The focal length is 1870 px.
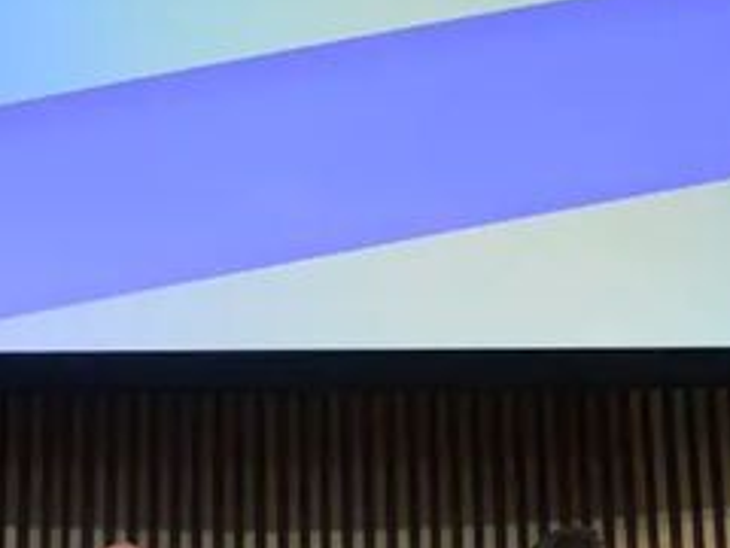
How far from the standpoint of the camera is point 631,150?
481 cm

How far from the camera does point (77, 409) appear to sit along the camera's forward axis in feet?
18.1

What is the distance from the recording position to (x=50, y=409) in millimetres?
5525

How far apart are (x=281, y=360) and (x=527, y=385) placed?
61 centimetres

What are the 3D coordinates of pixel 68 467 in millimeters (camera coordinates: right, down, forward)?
(-869, 566, 5490)

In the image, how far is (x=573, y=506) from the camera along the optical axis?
5.44 metres

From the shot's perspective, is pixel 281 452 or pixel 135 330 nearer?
pixel 135 330

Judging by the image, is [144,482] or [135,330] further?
[144,482]

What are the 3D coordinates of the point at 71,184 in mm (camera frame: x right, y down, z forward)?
(-743, -227, 4775)

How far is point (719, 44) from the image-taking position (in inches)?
195

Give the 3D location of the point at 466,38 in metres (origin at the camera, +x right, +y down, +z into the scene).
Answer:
(0.27, -0.62, 4.92)

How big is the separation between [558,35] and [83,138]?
49.6 inches

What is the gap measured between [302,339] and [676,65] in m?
1.22

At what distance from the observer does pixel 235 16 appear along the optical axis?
4.97 m

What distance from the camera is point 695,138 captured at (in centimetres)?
484

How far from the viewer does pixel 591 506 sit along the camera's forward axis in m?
5.43

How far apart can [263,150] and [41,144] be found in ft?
1.86

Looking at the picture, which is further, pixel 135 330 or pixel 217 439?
pixel 217 439

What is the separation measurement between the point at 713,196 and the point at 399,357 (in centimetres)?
91

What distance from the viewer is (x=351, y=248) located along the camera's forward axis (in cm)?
475

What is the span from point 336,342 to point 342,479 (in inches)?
35.5
